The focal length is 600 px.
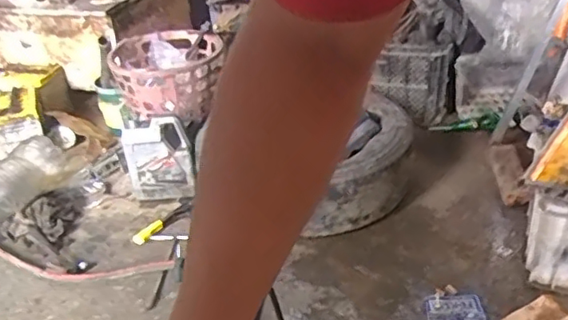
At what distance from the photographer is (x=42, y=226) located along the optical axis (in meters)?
1.688

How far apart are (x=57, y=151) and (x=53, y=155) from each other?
0.69 inches

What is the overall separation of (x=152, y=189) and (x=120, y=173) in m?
0.194

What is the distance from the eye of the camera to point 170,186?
182.5cm

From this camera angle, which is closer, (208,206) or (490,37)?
(208,206)

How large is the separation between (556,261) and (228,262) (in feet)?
3.882

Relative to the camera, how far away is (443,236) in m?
1.633

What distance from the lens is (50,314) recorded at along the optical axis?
142.7 centimetres

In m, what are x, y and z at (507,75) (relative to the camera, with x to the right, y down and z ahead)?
(0.791, -0.288, 2.221)

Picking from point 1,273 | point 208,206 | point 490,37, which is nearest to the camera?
point 208,206

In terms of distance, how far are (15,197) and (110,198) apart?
29.0 cm

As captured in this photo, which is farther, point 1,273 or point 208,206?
point 1,273

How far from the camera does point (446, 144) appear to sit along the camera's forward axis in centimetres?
212.0

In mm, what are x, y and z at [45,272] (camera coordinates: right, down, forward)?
(-624, 294, 1512)

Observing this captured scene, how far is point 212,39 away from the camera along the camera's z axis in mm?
2054

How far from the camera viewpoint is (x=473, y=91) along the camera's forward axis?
7.114ft

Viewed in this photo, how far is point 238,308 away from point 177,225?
1.336m

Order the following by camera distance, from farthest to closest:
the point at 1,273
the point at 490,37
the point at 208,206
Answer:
1. the point at 490,37
2. the point at 1,273
3. the point at 208,206

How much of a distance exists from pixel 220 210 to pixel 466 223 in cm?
137.9

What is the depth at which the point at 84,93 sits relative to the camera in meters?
2.396

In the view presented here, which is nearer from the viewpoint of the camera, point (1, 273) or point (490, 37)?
point (1, 273)

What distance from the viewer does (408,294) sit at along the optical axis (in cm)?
145.5

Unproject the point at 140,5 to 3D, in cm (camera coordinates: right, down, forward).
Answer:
(-56.6, -59.1, 241.6)
